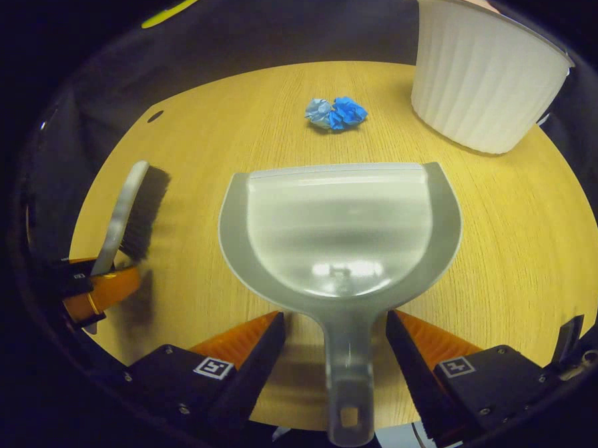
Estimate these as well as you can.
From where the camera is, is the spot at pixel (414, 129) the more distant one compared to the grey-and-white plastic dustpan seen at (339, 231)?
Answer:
Yes
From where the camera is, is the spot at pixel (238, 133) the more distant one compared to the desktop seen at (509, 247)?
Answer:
Yes
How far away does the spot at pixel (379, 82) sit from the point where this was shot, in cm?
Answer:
23.3 cm
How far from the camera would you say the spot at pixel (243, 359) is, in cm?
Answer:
8.3 cm
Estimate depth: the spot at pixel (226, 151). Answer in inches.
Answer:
8.4 in
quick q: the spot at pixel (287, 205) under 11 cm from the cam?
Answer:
No
